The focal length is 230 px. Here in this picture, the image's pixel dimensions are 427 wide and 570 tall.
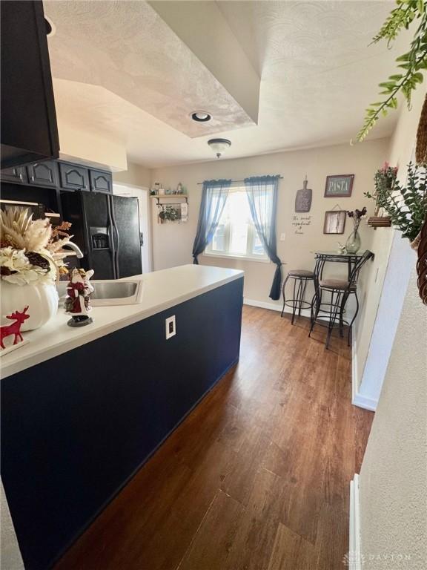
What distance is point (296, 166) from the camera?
11.1 feet

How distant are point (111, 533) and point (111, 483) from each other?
0.18m

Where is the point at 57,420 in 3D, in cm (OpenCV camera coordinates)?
(-60, 52, 87)

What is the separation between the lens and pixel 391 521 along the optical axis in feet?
2.06

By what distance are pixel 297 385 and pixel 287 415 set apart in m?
0.40

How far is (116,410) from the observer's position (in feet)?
3.67

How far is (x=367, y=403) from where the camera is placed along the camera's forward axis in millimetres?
1822

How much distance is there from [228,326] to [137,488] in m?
1.25

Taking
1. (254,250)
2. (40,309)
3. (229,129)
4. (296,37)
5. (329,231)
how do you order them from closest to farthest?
(40,309), (296,37), (229,129), (329,231), (254,250)

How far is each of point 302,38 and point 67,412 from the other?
2.29m

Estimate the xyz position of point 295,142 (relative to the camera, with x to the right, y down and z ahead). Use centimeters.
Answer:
(109, -189, 304)

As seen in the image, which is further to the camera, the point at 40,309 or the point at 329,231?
the point at 329,231

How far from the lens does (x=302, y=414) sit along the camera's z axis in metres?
1.76

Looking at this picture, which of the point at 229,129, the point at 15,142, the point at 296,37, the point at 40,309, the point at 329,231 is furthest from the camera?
the point at 329,231

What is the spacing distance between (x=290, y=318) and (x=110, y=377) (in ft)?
10.1

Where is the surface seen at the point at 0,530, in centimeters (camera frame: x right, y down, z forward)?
(-59, 67, 63)

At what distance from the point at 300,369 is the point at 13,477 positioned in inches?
86.6

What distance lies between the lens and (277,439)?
1.55m

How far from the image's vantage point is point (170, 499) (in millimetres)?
1192

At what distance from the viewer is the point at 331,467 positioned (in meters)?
1.37

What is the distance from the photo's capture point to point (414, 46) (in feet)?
1.60

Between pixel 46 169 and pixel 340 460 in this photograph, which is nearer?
pixel 340 460

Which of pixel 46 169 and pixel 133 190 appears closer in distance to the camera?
pixel 46 169
